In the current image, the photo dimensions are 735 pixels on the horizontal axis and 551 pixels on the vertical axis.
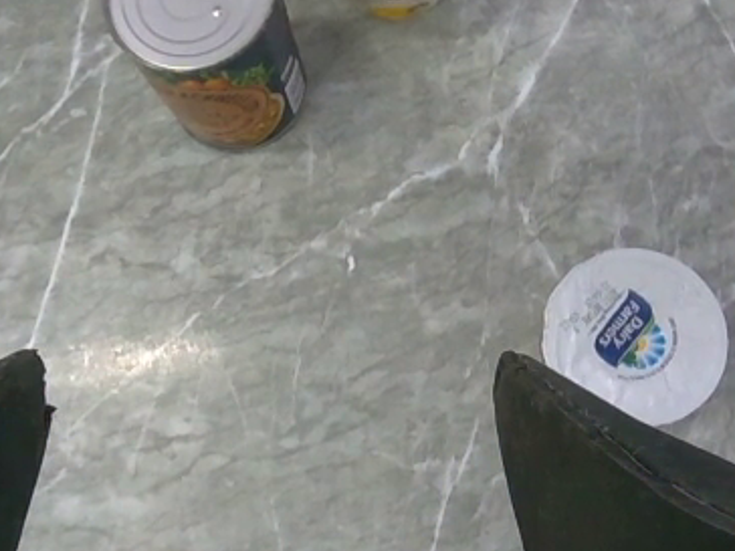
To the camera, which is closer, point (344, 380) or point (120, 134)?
point (344, 380)

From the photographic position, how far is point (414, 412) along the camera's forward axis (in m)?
0.396

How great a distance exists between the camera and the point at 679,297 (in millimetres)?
338

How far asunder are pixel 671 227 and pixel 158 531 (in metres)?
0.298

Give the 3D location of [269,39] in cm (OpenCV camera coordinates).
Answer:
(-4.1, -9.9, 33.0)

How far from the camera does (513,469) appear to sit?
138 millimetres

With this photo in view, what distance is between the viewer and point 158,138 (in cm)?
42.5

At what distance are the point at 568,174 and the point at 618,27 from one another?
3.33 inches

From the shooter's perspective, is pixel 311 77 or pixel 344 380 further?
pixel 311 77

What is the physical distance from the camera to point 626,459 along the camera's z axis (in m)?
0.095

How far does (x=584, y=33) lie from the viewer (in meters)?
0.425

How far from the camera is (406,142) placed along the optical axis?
16.50 inches

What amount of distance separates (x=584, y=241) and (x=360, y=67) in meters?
0.148

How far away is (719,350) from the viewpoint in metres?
0.333

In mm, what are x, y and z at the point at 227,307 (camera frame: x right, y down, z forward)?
(-73, 17, 408)

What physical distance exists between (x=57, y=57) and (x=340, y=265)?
20.2 cm

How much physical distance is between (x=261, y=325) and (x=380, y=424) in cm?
7.8

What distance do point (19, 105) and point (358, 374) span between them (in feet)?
0.797

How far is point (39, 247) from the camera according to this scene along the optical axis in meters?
0.418

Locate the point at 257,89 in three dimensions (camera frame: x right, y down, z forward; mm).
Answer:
(-50, -84, 355)

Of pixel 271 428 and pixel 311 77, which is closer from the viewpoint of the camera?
pixel 271 428
